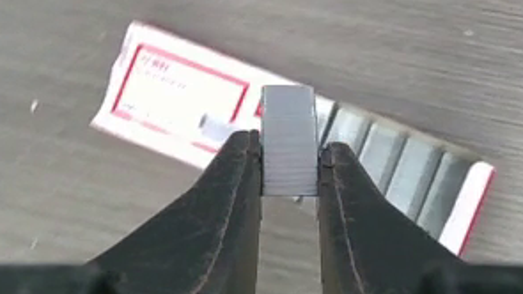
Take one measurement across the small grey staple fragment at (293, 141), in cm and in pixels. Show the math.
True span ~ 1.1 cm
Opposite edges: (263, 141), (318, 141)
Apparent span = 318 - 263 = 55 px
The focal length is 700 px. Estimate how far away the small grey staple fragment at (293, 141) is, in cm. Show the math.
Depth = focal length * true span / apparent span = 700 * 1.1 / 55 = 14.0 cm
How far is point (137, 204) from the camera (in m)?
0.246
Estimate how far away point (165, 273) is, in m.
0.079
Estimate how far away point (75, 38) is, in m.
0.257
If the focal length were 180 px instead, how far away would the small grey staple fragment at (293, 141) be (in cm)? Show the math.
Depth = focal length * true span / apparent span = 180 * 1.1 / 55 = 3.6 cm
